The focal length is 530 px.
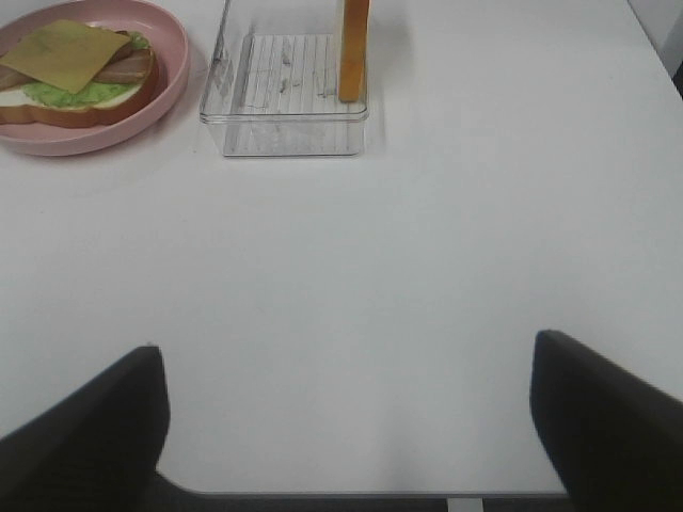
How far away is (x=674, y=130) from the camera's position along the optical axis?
1.501ft

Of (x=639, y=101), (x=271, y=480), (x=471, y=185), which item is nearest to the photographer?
(x=271, y=480)

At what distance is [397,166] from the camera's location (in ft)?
1.45

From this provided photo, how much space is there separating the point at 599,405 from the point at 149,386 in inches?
3.36

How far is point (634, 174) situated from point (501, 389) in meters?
0.22

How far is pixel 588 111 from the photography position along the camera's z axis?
18.67 inches

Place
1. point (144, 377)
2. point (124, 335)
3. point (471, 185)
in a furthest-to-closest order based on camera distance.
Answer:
point (471, 185), point (124, 335), point (144, 377)

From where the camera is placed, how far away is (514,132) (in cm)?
46.2

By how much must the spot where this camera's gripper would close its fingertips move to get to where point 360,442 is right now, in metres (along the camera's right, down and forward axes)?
(0.011, 0.090, 0.196)

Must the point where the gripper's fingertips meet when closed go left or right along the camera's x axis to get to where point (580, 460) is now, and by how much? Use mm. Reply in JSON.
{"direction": "right", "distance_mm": 44}

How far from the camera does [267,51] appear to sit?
0.54 metres

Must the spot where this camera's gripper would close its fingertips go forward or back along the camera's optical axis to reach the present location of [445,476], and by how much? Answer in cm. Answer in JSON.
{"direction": "forward", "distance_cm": 18.4}

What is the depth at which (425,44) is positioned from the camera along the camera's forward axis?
53.7 cm

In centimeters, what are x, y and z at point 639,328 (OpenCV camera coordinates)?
(19.5, 5.9, 35.4)

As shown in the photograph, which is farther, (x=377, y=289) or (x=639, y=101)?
(x=639, y=101)

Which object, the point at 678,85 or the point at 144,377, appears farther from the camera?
the point at 678,85

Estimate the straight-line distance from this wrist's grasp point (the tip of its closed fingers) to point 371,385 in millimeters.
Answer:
225

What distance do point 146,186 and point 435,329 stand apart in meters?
0.26

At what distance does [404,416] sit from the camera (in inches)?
12.76

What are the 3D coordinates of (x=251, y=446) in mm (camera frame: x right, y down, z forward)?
(-53, 123, 317)

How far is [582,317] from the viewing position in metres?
0.36

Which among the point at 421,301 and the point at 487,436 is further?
the point at 421,301

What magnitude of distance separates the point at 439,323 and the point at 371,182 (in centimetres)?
13.3

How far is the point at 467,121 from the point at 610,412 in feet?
1.35

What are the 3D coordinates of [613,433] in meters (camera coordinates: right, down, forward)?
(0.045, 0.032, 0.089)

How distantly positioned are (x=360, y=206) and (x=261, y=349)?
137mm

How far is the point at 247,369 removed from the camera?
1.129 ft
